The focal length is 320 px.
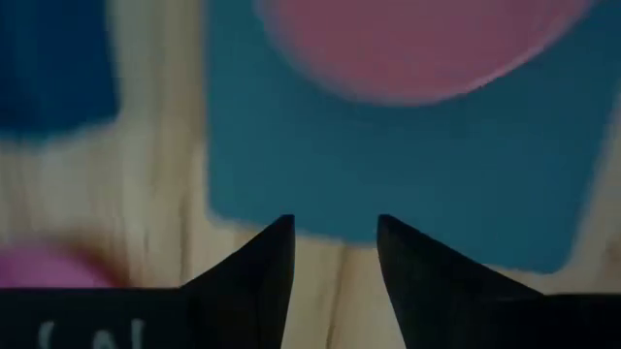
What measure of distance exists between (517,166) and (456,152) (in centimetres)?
4.2

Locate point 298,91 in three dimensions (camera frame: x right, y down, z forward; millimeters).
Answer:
(-10, -63, 231)

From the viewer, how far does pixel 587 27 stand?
0.187 m

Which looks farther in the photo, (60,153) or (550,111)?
(60,153)

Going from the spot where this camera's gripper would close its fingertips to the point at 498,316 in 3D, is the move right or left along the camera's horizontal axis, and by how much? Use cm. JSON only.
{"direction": "right", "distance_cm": 1.9}

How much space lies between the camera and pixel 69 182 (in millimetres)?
298

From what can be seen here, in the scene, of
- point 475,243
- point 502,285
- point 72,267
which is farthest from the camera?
point 72,267

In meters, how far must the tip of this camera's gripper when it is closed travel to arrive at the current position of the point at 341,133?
0.134

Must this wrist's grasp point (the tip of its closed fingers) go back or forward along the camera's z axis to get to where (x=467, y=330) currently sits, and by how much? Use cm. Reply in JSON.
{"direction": "back", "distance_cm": 5.2}

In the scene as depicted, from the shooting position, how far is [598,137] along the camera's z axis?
0.660 feet

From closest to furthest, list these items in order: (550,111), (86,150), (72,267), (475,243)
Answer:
(550,111), (475,243), (86,150), (72,267)

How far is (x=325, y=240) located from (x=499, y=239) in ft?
0.431

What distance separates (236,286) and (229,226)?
0.737ft

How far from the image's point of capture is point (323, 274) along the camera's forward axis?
10.69 inches

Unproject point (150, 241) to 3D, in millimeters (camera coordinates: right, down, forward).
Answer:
(-154, 61, 298)

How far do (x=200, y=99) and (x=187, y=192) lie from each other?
0.082 m

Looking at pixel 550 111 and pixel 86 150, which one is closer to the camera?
pixel 550 111

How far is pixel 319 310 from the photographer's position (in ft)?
0.927

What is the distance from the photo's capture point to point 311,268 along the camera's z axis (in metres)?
0.272

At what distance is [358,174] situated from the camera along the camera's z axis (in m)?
0.239

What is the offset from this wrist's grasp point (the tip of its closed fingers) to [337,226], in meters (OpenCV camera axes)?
(0.010, 0.020, 0.145)

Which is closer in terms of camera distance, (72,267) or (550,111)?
(550,111)

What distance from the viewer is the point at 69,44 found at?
0.229 m

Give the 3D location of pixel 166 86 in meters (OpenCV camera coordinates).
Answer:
(-0.118, -0.073, 0.252)

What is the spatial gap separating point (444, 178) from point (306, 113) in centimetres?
11.2

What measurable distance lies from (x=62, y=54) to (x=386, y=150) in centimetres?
25.0

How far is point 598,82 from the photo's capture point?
193 millimetres
